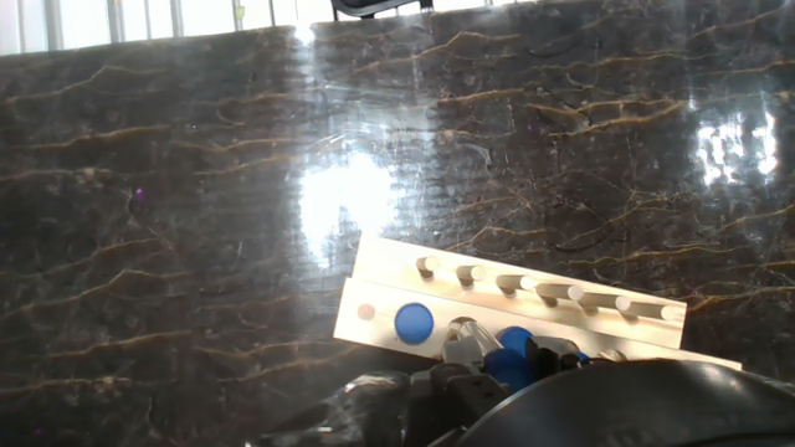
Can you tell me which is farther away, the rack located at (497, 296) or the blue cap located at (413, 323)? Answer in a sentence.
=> Checking the rack located at (497, 296) against the blue cap located at (413, 323), the farther from the camera turns out to be the rack.
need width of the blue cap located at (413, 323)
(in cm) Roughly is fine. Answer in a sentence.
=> The breadth of the blue cap located at (413, 323) is about 2 cm.
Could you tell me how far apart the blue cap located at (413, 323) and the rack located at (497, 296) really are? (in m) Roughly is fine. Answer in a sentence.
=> The actual distance between the blue cap located at (413, 323) and the rack located at (497, 296) is close to 0.12 m.
